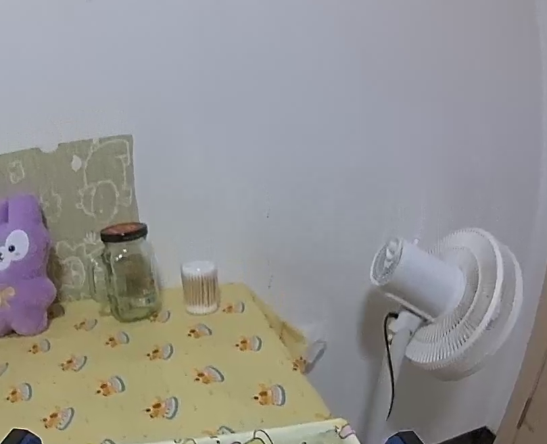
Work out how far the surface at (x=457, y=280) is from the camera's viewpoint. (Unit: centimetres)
68.6 centimetres
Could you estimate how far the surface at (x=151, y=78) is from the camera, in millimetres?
643 millimetres
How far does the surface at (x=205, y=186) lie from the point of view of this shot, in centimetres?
70.9 centimetres
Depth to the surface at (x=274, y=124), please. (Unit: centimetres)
72.6 centimetres
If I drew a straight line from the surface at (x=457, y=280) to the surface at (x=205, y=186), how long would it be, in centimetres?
46.8 centimetres
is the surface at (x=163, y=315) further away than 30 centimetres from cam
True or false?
true
